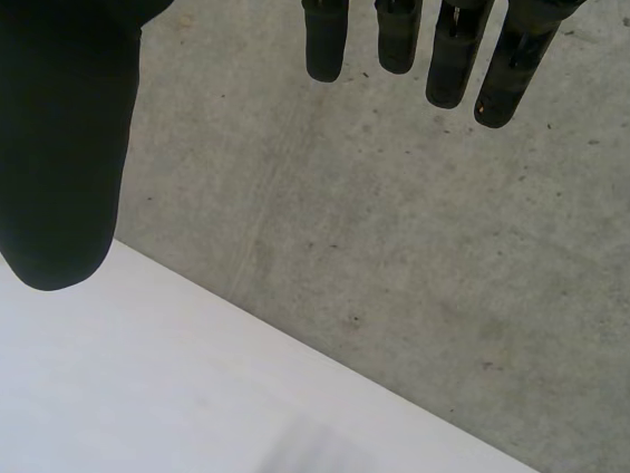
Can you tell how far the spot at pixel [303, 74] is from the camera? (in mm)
~680 millimetres
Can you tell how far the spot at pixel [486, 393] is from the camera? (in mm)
~650 millimetres
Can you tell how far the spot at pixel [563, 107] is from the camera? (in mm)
~580 millimetres
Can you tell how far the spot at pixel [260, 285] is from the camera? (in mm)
~740 millimetres
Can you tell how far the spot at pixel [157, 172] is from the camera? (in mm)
~777 millimetres
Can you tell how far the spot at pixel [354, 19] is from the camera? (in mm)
~648 millimetres
